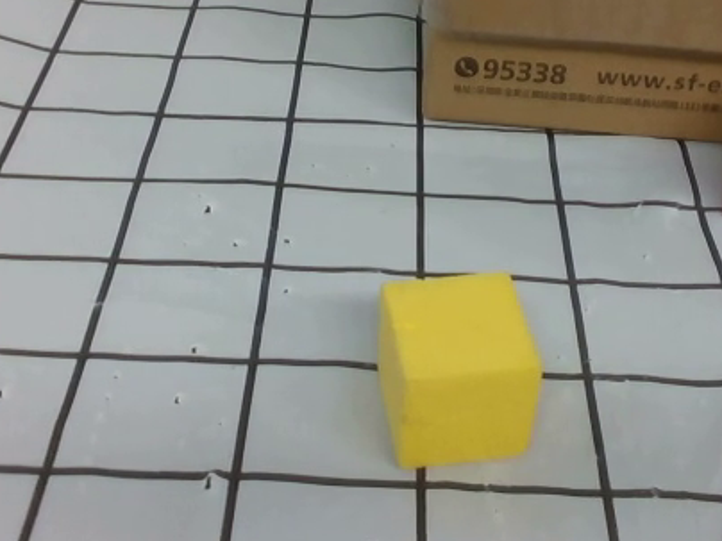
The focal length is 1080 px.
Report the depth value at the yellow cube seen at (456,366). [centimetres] 28.0 centimetres
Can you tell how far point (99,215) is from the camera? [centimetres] 37.9 centimetres
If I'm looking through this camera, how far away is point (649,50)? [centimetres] 38.5 centimetres
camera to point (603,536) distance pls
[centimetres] 28.7 centimetres
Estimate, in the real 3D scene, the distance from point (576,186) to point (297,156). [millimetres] 105 millimetres
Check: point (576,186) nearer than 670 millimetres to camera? Yes
